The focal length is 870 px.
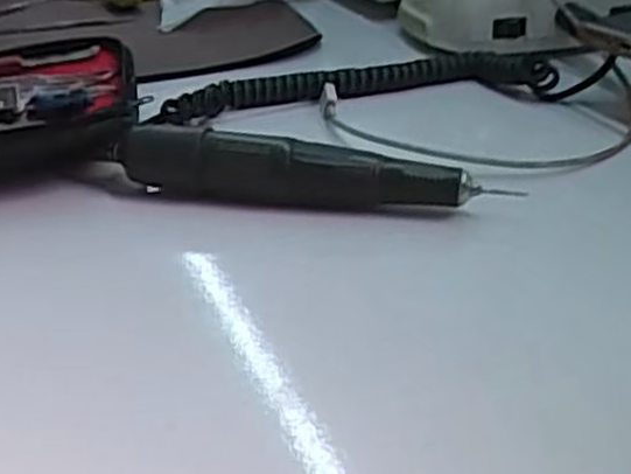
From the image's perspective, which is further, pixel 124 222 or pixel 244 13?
pixel 244 13

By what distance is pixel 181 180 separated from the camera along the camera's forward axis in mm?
367

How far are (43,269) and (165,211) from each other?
0.063 m

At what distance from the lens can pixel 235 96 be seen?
457mm

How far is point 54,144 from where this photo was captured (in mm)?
369

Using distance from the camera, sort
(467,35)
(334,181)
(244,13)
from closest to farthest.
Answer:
(334,181)
(467,35)
(244,13)

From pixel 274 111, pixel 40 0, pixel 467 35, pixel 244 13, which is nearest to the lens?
pixel 274 111

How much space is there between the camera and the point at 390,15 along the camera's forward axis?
58.6cm

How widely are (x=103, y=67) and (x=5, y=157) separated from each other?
131mm

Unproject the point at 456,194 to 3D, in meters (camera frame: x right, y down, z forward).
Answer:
(0.056, -0.017, 0.345)

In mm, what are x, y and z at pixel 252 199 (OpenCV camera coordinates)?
(-27, -16, 366)

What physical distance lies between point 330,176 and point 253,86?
0.125m

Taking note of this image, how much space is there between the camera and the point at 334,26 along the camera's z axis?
60.2 centimetres

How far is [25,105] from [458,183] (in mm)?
234

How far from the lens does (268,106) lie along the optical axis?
46.0 cm

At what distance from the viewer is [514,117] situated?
468 millimetres

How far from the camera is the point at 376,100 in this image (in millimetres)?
472

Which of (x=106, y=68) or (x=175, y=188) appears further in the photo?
(x=106, y=68)

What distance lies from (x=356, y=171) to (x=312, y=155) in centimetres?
2.0

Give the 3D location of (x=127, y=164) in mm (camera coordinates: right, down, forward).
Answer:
(-81, -32, 374)

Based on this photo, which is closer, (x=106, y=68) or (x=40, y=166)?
(x=40, y=166)

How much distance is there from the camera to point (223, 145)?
0.360 m
